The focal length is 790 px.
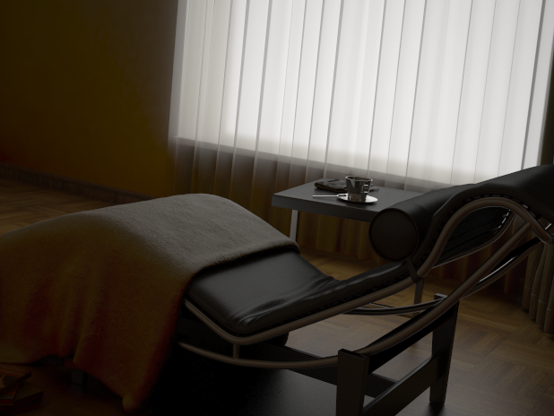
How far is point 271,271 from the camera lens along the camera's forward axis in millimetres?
2443

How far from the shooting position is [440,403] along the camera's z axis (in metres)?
2.45

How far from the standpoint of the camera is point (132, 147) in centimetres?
482

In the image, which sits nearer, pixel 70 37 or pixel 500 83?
pixel 500 83

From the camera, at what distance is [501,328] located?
3200 mm

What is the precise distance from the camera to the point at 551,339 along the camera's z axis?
312cm

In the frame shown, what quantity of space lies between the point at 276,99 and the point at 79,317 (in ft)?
6.75

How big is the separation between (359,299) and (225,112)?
2544mm

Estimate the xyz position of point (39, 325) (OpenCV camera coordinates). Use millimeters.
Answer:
(-724, 356, 2500)

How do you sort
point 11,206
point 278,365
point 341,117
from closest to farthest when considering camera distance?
point 278,365 → point 341,117 → point 11,206

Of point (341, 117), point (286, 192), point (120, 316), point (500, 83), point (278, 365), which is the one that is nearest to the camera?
point (278, 365)

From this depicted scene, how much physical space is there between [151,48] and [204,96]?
0.54 meters

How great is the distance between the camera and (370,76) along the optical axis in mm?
3809

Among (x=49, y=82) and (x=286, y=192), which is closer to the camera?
(x=286, y=192)

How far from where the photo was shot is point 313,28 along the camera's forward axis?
3.95 metres

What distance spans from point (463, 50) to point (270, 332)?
202cm

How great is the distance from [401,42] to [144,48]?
5.59 feet

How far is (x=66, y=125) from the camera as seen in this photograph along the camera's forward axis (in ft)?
16.8

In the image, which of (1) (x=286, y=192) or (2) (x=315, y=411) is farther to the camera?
(1) (x=286, y=192)

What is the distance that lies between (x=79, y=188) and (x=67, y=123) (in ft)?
1.39

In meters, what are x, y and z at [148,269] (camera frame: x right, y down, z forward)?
(-0.35, 0.17, 2.23)

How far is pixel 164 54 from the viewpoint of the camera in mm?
4599

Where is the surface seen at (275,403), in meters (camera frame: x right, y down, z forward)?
(0.00, 0.58, 2.39)
